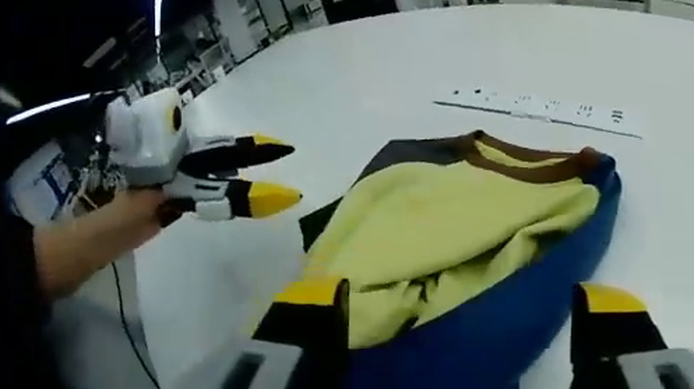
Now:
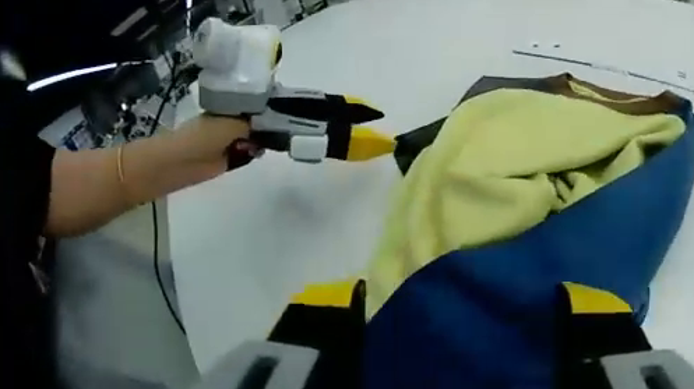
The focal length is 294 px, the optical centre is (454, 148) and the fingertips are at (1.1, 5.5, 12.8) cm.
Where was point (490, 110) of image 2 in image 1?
[381, 194]
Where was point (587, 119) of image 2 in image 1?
[484, 197]
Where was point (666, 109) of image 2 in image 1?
[582, 173]
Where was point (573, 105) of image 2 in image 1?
[473, 179]
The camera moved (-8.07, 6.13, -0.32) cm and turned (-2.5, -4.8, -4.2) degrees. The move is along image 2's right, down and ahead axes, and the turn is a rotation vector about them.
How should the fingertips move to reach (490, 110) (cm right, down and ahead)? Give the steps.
Match in image 1: (381, 194)
Lens distortion: small
Corrected for the turn = (381, 194) rotated by (2.5, 4.8, 4.2) degrees = (404, 176)
Disparity in x = 404 - 490 = -86 px
Pixels from centre = 404 - 454 = -50 px
Depth = (focal length * move right - pixels from centre * move ahead) / disparity = (294 * (-8.07) - (-50) * (-0.32)) / (-86) = (-2372.58 - 16) / (-86) = -2388.58 / (-86) = 27.8 cm
Right of the camera = (x - centre x) * depth / focal length = (490 - 454) * 27.8 / 294 = 3.4 cm
Down from the camera = (y - centre y) * depth / focal length = (110 - 148) * 27.8 / 294 = -3.6 cm
Offset = (right, down, depth) - fingertips = (3.4, -3.6, 27.8) - (1.1, 5.5, 12.8) = (2.3, -9.1, 15.0) cm
Would closing now pinch that exact spot? no
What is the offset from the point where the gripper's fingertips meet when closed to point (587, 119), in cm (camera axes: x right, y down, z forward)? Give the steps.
Match in image 1: (484, 197)
Lens distortion: too large to triangulate
Depth by eye: about 25.9 cm
Right of the camera: about 12.6 cm
Down from the camera: about -2.8 cm
Offset = (right, down, depth) - fingertips = (12.6, -2.8, 25.9) - (1.1, 5.5, 12.8) = (11.5, -8.3, 13.1) cm
Would closing now pinch that exact spot? no
